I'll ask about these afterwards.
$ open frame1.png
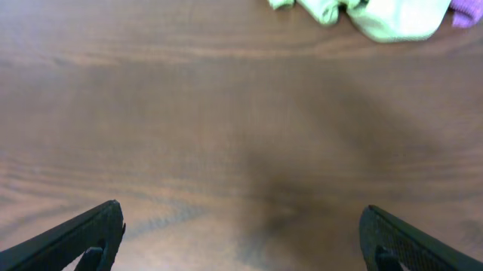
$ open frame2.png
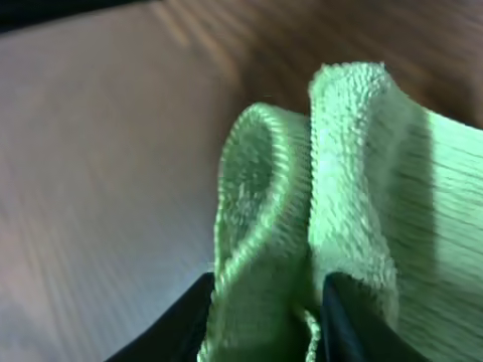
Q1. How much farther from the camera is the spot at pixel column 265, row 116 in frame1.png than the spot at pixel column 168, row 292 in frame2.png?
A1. 7.4 cm.

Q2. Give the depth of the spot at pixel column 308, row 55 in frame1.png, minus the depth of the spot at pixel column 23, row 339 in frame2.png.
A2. 7.0 cm.

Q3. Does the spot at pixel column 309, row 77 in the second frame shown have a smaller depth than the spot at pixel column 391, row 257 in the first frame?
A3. No.

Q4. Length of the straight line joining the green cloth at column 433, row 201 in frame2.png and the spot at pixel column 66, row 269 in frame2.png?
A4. 21.5 cm.

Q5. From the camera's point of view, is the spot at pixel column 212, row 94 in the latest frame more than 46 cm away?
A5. No.

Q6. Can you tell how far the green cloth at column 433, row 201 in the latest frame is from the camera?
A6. 12.9 cm.

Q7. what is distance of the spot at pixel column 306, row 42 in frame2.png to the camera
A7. 18.5 cm.

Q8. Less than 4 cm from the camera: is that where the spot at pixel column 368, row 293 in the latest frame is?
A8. No.

